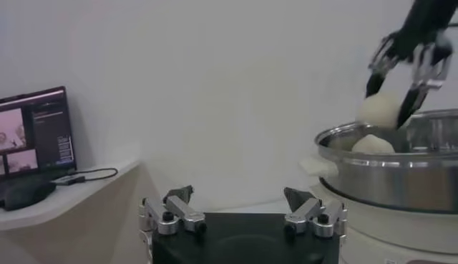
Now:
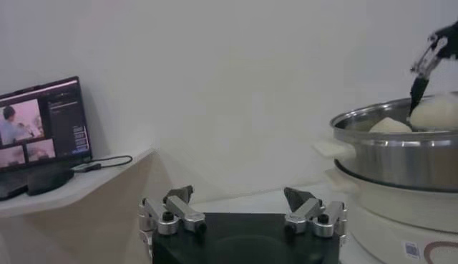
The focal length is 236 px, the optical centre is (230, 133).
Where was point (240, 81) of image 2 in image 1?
[229, 94]
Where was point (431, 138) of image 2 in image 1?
[410, 160]
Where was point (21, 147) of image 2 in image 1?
[1, 157]
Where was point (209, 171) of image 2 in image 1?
[196, 183]
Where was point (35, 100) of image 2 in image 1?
[18, 110]
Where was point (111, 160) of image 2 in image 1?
[95, 172]
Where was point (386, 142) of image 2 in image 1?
[367, 162]
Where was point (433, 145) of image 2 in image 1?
[411, 166]
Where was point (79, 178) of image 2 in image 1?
[61, 192]
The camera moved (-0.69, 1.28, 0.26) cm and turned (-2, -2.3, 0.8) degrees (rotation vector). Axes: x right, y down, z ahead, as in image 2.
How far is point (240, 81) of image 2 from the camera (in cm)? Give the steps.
Match in image 1: (229, 94)
Lens distortion: small
Without the rotation = (229, 94) rotated by (2, 2.3, -0.8) degrees = (238, 85)
Disparity in y = 85 − 81 = 4 px, too small to triangulate
Depth ≈ 67.1 cm
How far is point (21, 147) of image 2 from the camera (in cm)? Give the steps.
Match in image 1: (1, 157)
Lens distortion: small
Without the rotation = (1, 157) rotated by (2, 2.3, -0.8) degrees = (20, 151)
Disparity in y = 151 − 147 = 4 px, too small to triangulate
Depth ≈ 70.4 cm
